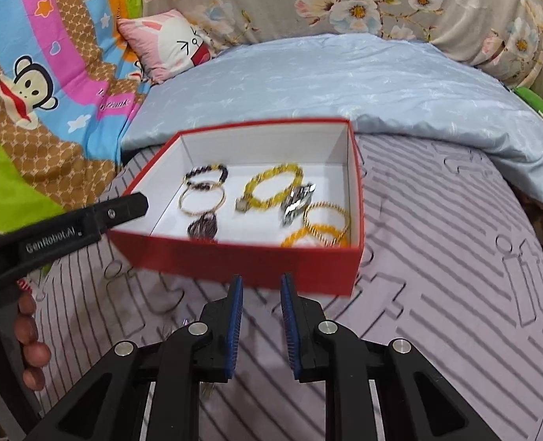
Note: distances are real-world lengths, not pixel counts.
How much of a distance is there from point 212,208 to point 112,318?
17.0 cm

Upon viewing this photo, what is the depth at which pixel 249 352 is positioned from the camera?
16.7 centimetres

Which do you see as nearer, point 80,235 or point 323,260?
point 80,235

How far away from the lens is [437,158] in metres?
0.282

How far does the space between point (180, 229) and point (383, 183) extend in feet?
0.792

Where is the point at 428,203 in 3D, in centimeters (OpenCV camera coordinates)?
(17.5, -1.9, 23.2)

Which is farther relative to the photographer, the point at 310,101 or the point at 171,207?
the point at 310,101

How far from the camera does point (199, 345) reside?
6.9 centimetres

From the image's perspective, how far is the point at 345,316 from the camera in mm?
174

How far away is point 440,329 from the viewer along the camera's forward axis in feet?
0.478

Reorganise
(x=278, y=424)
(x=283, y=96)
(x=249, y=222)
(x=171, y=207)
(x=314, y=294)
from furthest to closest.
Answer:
(x=283, y=96)
(x=171, y=207)
(x=249, y=222)
(x=314, y=294)
(x=278, y=424)

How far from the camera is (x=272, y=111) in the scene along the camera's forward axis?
0.365 m

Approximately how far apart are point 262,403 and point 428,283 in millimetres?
165

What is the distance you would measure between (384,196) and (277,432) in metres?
0.247

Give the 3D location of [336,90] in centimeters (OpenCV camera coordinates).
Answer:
(12.4, -24.5, 40.3)

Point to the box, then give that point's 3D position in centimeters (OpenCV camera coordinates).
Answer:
[235, 259], at (-2.5, 2.7, 16.8)

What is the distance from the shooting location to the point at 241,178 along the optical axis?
311 millimetres

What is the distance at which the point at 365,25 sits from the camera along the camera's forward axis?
29.17 inches
